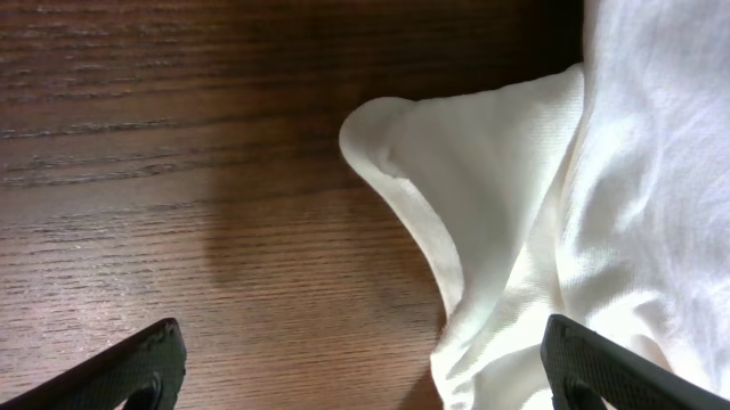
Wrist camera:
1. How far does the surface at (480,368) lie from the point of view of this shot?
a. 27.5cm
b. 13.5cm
b. 13.5cm
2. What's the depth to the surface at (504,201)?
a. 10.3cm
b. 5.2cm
a. 10.3cm
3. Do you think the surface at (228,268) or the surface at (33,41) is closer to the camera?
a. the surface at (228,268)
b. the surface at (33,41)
b. the surface at (33,41)
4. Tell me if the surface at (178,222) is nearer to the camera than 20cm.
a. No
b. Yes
b. Yes
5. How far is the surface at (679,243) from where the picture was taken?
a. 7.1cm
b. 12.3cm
b. 12.3cm
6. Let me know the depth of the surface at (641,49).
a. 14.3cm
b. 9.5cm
b. 9.5cm
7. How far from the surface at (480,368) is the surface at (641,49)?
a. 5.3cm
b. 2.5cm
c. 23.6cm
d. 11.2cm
d. 11.2cm
